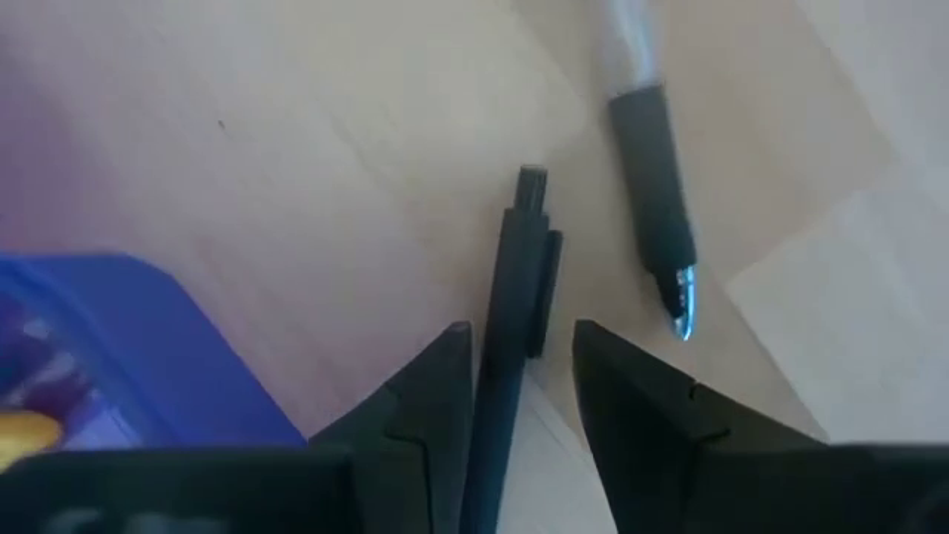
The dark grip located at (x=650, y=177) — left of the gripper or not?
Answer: No
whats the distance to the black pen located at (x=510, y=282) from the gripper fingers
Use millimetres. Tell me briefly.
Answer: The distance from the fingertips to the black pen located at (x=510, y=282) is 16 mm.
